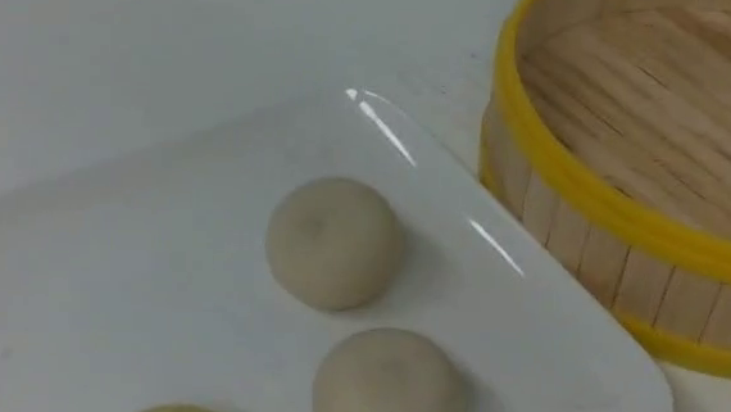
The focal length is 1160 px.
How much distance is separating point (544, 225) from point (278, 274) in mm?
111

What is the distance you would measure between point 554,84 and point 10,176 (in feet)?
0.827

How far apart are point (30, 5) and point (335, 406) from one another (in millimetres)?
328

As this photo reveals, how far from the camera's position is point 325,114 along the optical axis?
0.568 m

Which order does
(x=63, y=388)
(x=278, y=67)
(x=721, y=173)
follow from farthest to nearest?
(x=278, y=67) > (x=721, y=173) > (x=63, y=388)

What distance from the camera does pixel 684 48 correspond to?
0.583 meters

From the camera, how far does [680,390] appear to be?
0.456 metres

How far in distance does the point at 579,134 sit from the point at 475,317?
0.357ft

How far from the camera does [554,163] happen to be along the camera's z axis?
0.455 m

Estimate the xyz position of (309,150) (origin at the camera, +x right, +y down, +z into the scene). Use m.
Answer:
(-0.026, -0.026, 0.547)

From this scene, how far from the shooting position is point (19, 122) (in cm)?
55.4

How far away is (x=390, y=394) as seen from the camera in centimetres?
39.3

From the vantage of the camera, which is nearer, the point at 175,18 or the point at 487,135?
the point at 487,135

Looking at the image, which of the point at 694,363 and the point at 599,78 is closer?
the point at 694,363

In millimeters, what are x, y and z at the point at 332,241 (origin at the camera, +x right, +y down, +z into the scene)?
(-12, 14, 438)

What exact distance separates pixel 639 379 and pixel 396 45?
10.04 inches

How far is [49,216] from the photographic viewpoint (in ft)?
1.652

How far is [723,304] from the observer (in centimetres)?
43.5

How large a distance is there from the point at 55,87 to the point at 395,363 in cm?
25.9

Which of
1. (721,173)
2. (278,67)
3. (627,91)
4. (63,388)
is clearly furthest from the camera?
(278,67)

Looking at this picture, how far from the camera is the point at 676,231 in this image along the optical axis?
42.6 cm

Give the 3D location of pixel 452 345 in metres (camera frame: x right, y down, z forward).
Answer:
(0.034, 0.055, 0.457)

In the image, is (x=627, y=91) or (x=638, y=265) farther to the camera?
(x=627, y=91)
